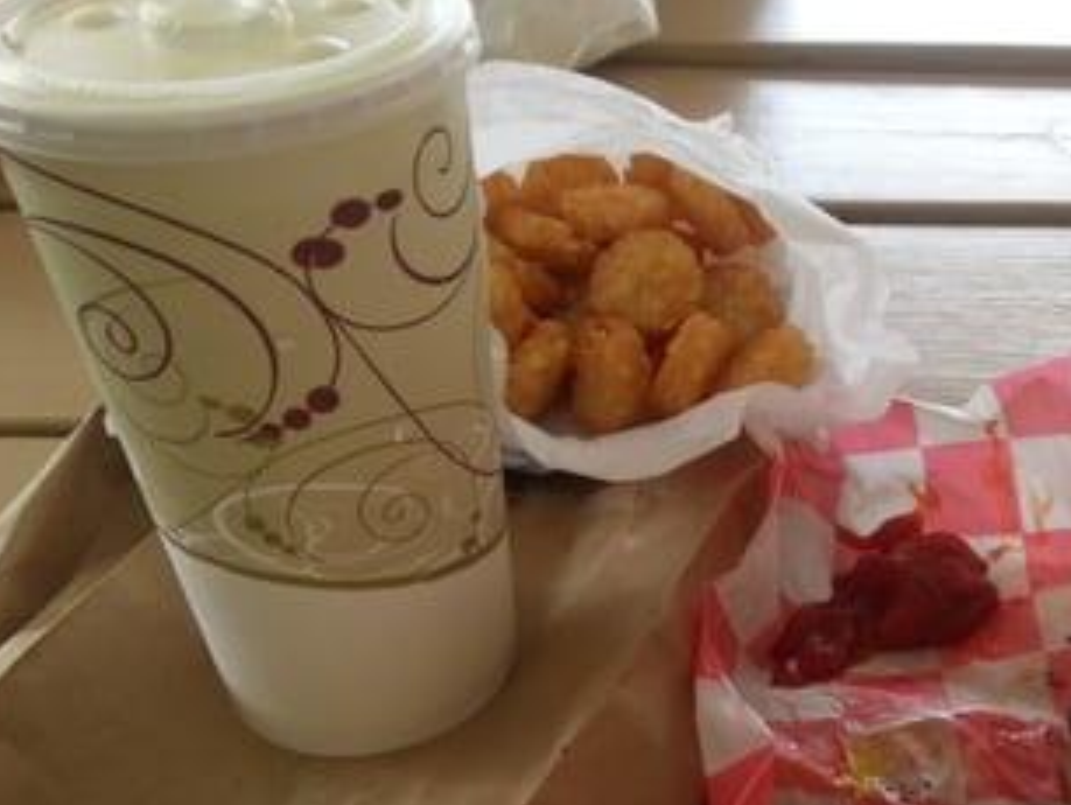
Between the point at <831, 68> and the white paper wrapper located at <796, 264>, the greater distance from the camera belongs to the point at <831, 68>.
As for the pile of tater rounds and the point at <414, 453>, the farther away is the pile of tater rounds.
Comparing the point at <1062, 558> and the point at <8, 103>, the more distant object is the point at <1062, 558>.
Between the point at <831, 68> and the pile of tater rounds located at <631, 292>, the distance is 30.9 centimeters.
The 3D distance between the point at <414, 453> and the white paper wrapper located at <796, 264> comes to 16.7 centimeters.
